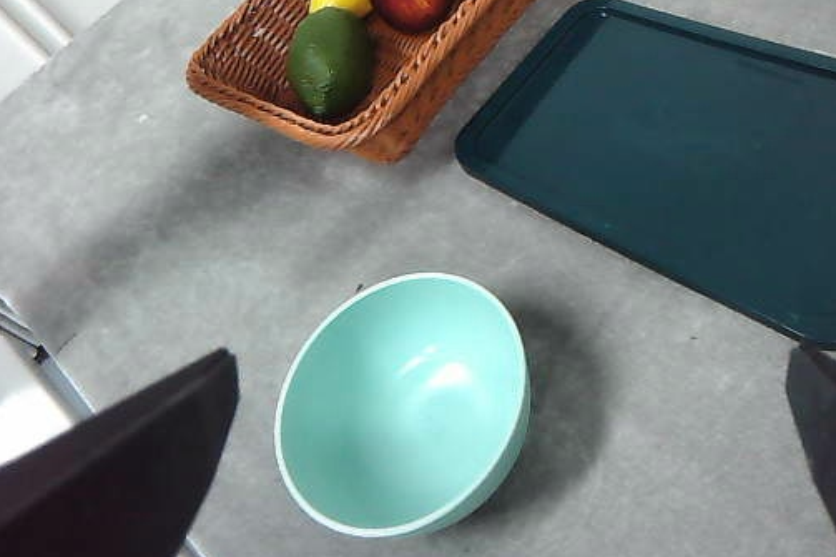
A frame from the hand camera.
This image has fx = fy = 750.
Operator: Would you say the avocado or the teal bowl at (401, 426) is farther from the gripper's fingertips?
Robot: the avocado
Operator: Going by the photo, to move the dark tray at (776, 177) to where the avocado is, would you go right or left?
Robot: left
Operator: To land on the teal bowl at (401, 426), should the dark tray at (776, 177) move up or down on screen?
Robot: down
